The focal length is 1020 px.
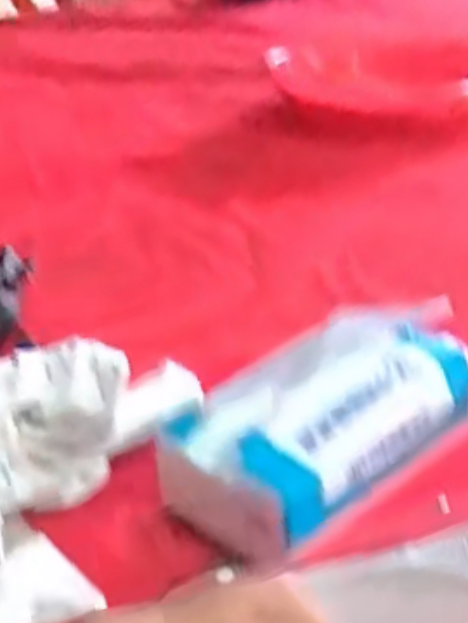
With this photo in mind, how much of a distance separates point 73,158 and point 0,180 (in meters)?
0.084

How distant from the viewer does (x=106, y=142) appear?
1091 millimetres

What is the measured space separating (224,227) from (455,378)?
359 mm

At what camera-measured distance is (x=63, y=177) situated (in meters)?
1.069

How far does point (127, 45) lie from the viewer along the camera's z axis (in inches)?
61.16

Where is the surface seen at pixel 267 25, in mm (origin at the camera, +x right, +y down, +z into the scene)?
(43, -387, 1495)

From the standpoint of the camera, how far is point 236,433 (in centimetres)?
49.1

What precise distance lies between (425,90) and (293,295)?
419 mm

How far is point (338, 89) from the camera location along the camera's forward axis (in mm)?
1111

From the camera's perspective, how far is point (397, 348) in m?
0.543

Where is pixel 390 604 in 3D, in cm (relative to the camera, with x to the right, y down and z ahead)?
(6.0, 11.2, 38.6)

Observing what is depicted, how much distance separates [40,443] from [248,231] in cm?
36.8

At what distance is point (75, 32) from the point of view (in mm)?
1555

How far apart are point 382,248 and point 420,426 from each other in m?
0.327

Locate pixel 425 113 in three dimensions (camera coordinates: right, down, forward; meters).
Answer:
(0.187, -0.192, 1.076)

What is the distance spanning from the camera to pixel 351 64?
113.3 centimetres

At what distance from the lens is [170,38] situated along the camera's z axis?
153.4 centimetres

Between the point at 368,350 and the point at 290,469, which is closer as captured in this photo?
the point at 290,469

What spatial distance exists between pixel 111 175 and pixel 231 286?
1.052 ft
